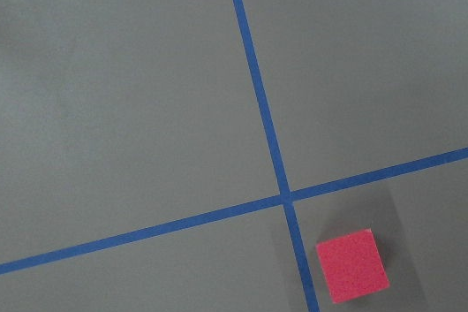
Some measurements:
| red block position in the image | [352, 265] |
